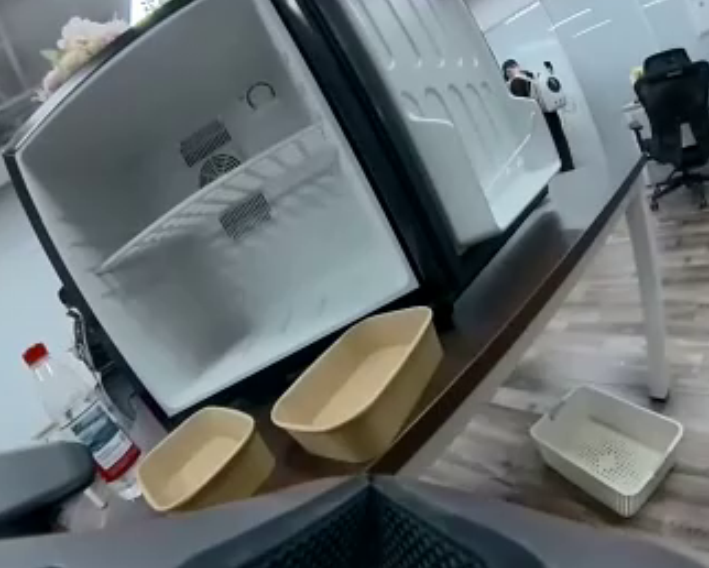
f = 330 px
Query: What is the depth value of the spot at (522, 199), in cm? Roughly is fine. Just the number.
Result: 39
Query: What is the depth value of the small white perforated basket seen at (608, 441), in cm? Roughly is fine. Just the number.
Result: 79
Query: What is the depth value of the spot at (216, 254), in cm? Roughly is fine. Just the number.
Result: 58
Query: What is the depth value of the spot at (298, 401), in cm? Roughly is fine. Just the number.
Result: 30
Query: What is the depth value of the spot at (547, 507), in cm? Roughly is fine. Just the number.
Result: 73
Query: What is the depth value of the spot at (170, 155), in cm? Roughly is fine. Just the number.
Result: 54
